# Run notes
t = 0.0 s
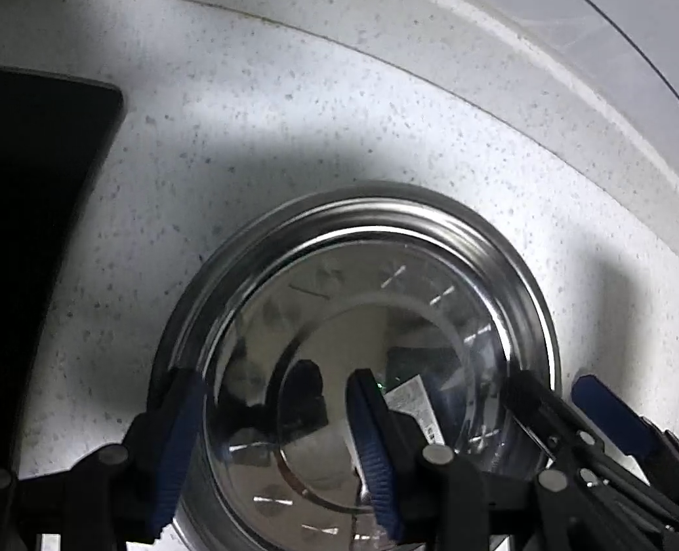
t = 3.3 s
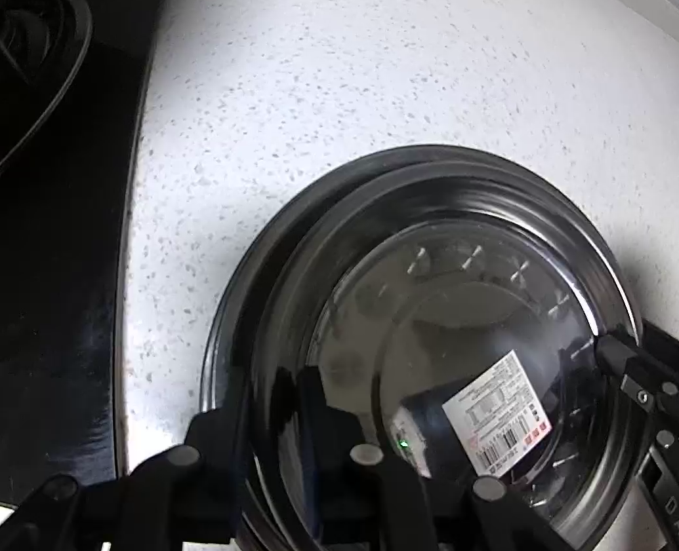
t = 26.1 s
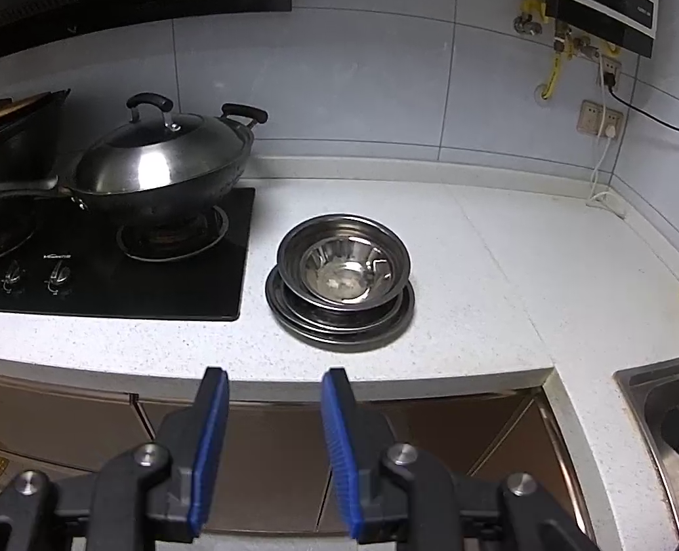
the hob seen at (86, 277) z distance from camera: 53.7 cm.
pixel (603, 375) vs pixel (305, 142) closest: Pixel (603, 375).
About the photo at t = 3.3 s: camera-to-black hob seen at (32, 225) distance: 13.3 cm.
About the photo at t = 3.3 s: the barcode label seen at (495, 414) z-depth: 13.4 cm.
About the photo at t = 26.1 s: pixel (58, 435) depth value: 51.3 cm.
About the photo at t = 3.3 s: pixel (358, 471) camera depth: 7.4 cm.
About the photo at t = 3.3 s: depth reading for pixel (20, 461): 10.8 cm.
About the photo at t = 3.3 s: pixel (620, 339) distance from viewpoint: 14.5 cm.
